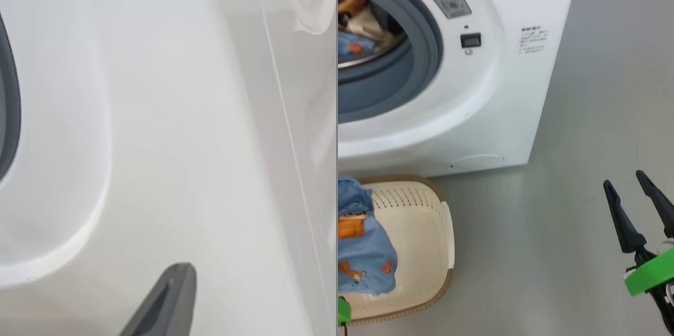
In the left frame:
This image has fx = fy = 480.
the spot at (158, 151) depth from viewpoint ... 26.8 cm
the spot at (20, 30) observed depth ... 27.5 cm
the spot at (20, 294) minus the spot at (82, 0) depth ... 19.4 cm
